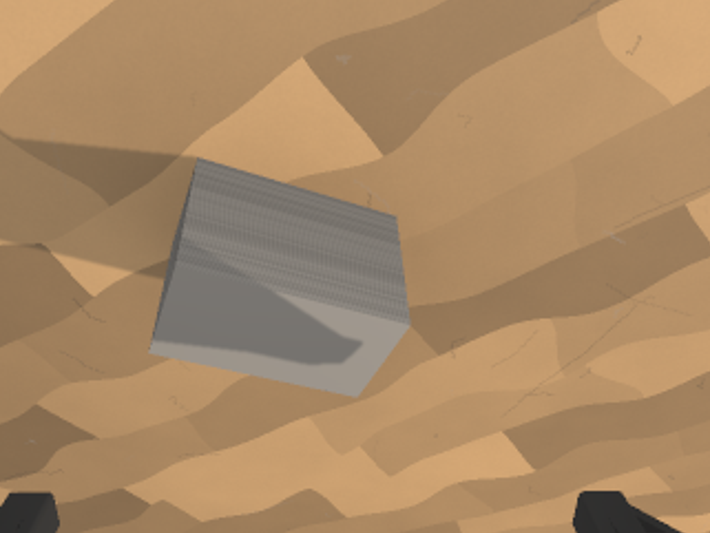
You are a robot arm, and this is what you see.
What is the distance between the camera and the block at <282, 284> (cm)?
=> 12.2
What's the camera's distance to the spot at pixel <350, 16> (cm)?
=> 11.8
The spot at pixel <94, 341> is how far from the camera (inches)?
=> 7.0
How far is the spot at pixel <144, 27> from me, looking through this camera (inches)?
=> 4.6
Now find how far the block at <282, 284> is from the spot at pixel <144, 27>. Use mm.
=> 52
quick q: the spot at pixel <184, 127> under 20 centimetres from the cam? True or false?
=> true
